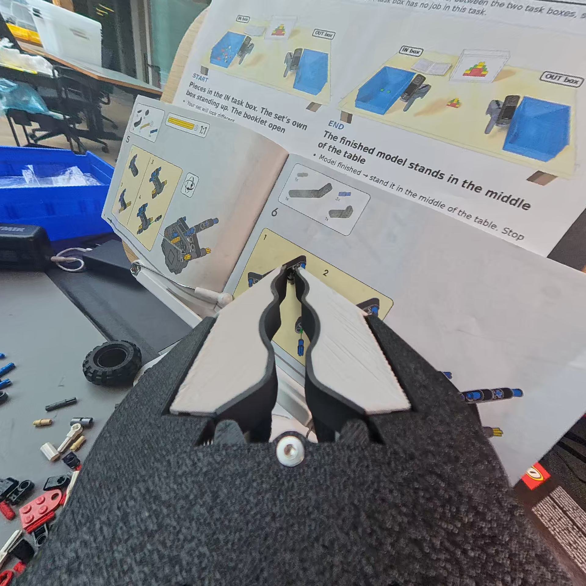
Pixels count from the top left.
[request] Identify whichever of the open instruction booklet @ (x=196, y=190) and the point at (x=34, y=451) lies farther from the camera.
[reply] That would be the point at (x=34, y=451).
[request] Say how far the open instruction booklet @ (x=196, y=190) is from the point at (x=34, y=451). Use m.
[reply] I get 0.280 metres.
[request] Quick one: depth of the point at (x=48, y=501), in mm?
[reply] About 201 millimetres from the camera.
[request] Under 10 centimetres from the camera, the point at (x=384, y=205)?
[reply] No
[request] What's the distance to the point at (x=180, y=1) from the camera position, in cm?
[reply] Maybe 400.3 centimetres.
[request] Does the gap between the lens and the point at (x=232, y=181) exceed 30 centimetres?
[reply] No
